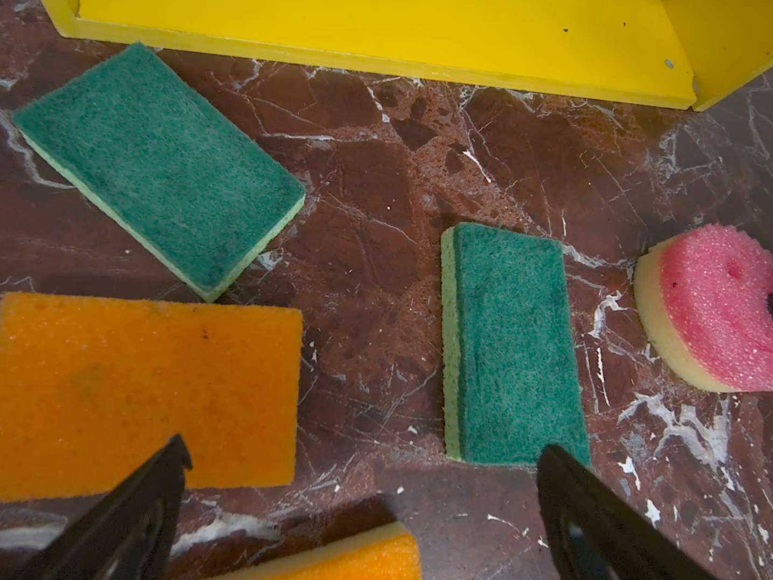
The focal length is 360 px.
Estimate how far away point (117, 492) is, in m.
0.076
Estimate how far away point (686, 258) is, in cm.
22.7
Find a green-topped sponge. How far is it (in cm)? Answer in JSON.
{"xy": [511, 341], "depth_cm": 19.2}
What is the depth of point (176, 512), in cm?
9.2
